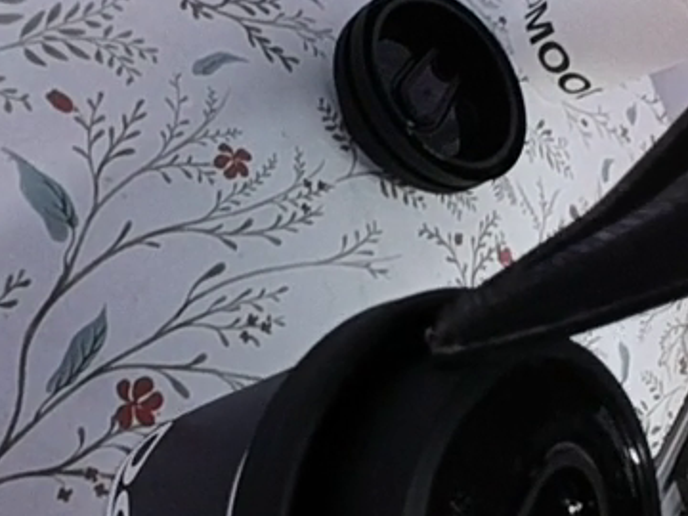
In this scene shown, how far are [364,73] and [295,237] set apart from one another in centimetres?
6.4

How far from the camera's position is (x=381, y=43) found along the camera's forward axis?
0.26 metres

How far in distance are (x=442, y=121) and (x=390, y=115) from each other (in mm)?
48

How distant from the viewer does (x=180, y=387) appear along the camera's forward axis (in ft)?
0.61

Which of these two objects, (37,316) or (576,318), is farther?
(37,316)

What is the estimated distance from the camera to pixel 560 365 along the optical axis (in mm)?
96

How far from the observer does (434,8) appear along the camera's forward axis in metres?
0.26

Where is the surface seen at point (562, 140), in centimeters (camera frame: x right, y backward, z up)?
(13.0, -37.2, 7.2)

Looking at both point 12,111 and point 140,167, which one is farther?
point 140,167

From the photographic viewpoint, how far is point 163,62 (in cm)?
21.3

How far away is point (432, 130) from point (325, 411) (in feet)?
0.67

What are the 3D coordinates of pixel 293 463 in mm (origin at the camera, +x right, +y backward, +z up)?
(-7, -78, -25)

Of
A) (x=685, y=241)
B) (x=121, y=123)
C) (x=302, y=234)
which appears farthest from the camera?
(x=302, y=234)

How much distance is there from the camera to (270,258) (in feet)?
0.72

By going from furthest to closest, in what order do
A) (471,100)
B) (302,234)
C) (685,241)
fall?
(471,100) > (302,234) > (685,241)

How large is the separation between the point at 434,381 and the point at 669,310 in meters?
0.39

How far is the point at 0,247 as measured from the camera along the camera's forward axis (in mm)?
164

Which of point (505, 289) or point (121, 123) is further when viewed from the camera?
point (121, 123)

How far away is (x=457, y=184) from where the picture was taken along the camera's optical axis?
0.25m

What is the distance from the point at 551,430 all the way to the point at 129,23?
0.623 ft

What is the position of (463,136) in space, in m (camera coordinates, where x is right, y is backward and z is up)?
(0.051, -0.273, 0.052)

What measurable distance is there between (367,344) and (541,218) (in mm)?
266

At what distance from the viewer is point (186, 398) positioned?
186mm
